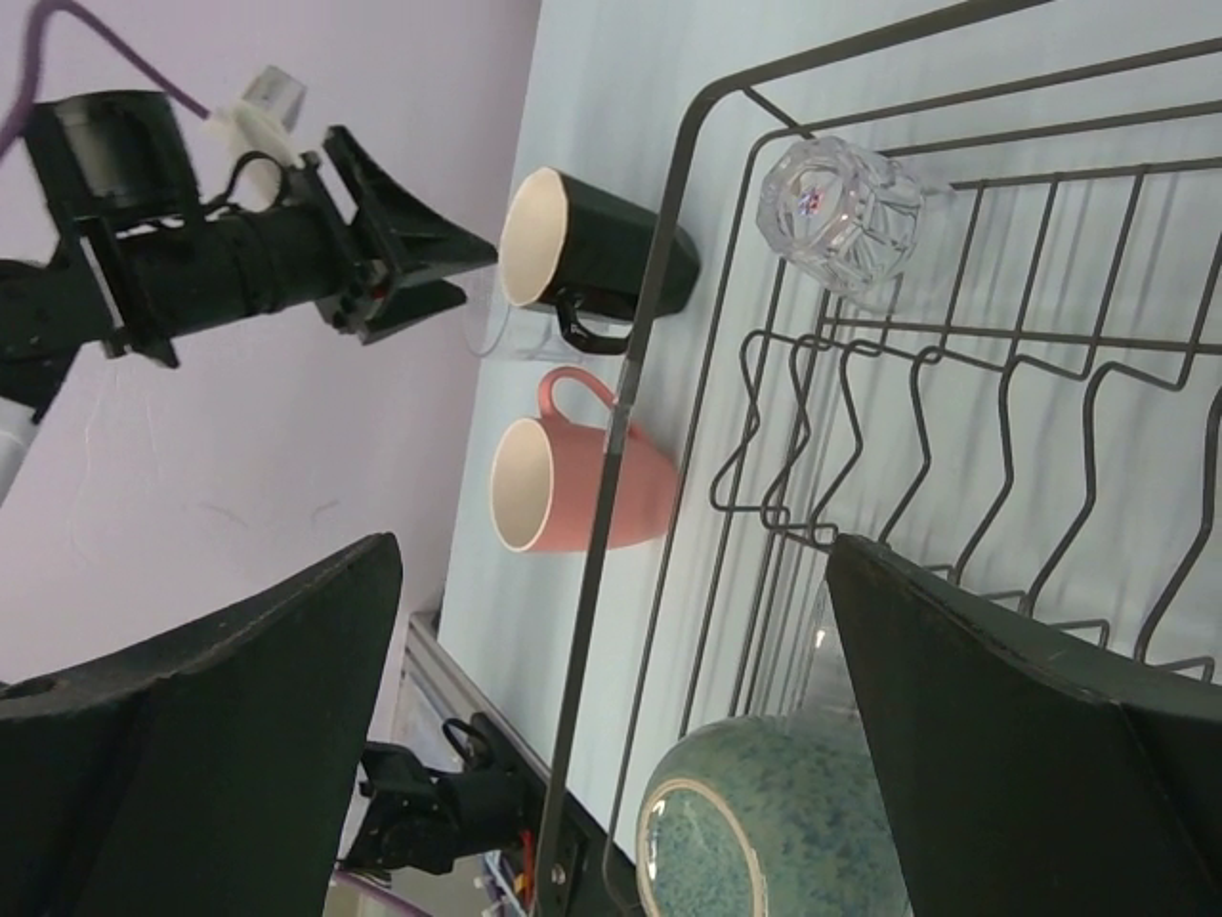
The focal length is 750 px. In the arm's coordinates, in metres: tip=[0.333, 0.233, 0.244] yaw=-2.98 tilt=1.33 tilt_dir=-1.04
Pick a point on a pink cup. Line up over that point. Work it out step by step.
Pink cup: pixel (527, 497)
Going straight down, the gripper lands at: (1118, 590)
Offset right in the image ~ -0.306 m
Offset up in the image ~ 0.078 m
Image right, in the arm's axes = (cos(yaw), sin(yaw)) = (cos(-2.98), sin(-2.98)) = (-0.987, -0.161)
Image up, in the arm's axes = (-sin(yaw), cos(yaw)) = (0.161, -0.987)
Move = offset right * image right + offset up * image up = -0.306 * (-0.987, -0.161) + 0.078 * (0.161, -0.987) = (0.315, -0.028) m
Goal = tip + move = (0.333, 0.233) + (0.315, -0.028) = (0.648, 0.205) m
Distance to move = sqrt(0.315**2 + (-0.028)**2) = 0.316 m
Lined up before moving (within 0.02 m)? 0.316 >= 0.02, so no
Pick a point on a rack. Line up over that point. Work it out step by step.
Rack: pixel (1012, 428)
Going straight down, the gripper lands at: (1118, 590)
Offset right in the image ~ -0.028 m
Offset up in the image ~ 0.068 m
Image right, in the arm's axes = (cos(yaw), sin(yaw)) = (cos(-2.98), sin(-2.98)) = (-0.987, -0.161)
Image up, in the arm's axes = (-sin(yaw), cos(yaw)) = (0.161, -0.987)
Move = offset right * image right + offset up * image up = -0.028 * (-0.987, -0.161) + 0.068 * (0.161, -0.987) = (0.039, -0.063) m
Goal = tip + move = (0.333, 0.233) + (0.039, -0.063) = (0.372, 0.170) m
Distance to move = sqrt(0.039**2 + (-0.063)**2) = 0.074 m
Lined up before moving (within 0.02 m)? 0.074 >= 0.02, so no
